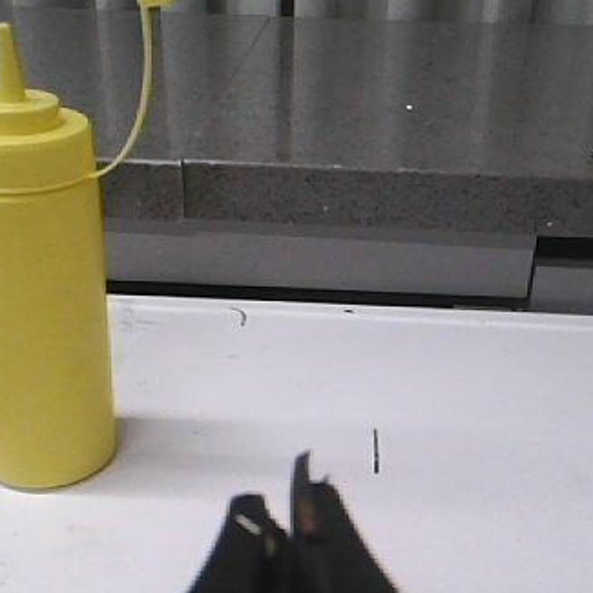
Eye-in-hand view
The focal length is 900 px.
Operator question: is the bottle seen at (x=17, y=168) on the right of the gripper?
No.
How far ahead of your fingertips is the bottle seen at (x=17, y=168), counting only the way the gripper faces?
Around 0.243 meters.
